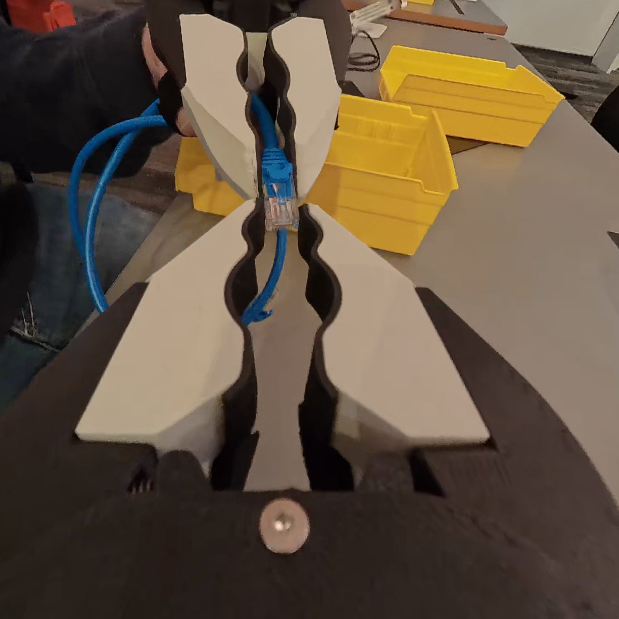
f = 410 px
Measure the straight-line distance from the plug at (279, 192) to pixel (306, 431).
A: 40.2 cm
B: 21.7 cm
B

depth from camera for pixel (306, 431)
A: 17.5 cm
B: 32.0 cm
B

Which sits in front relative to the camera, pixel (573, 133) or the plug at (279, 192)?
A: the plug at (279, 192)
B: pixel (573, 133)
A

